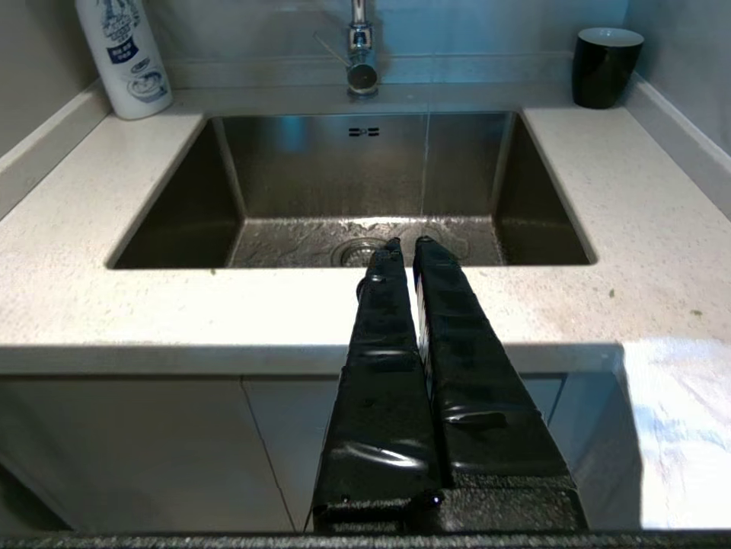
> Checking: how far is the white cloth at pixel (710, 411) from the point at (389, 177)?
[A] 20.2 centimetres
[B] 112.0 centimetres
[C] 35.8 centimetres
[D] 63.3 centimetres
D
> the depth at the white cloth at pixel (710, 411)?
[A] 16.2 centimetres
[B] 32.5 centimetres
B
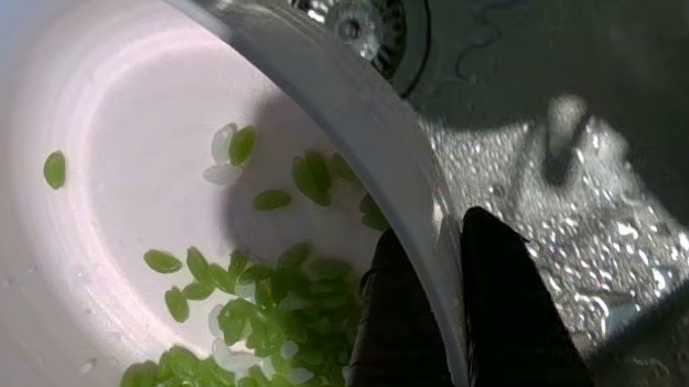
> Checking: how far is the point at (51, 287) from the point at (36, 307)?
0.5 centimetres.
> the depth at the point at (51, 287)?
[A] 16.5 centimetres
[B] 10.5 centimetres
A
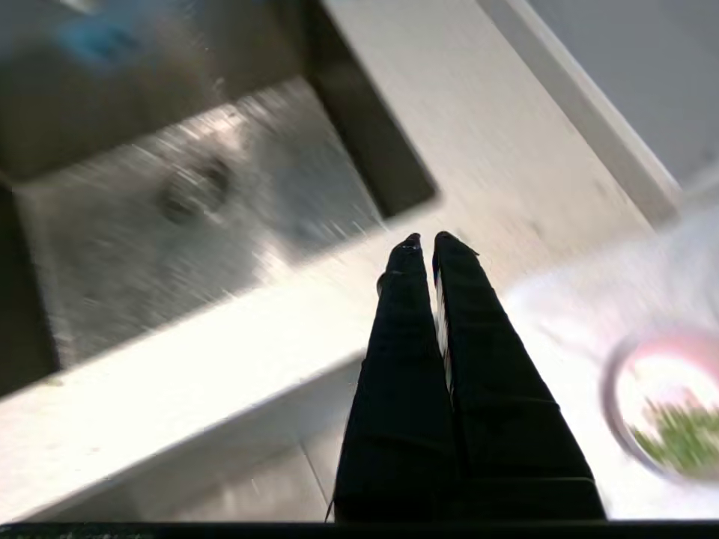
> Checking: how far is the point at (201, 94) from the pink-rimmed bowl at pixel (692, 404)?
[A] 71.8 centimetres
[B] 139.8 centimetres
A
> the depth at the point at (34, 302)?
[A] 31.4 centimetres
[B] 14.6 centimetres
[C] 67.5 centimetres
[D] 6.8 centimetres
C
